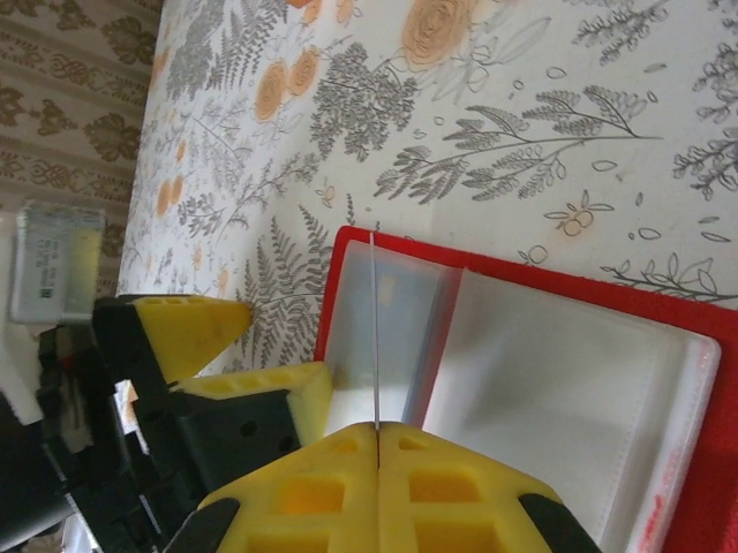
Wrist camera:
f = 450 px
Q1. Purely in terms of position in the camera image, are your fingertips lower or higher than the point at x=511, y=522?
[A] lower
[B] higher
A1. B

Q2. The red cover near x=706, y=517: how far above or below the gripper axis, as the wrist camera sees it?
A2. Down 1.6 cm.

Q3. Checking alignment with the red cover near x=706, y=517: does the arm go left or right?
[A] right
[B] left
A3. A

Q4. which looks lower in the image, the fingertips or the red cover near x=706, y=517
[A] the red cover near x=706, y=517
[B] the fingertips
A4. A

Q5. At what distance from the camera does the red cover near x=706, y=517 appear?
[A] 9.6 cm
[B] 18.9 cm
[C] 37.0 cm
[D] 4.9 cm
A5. A

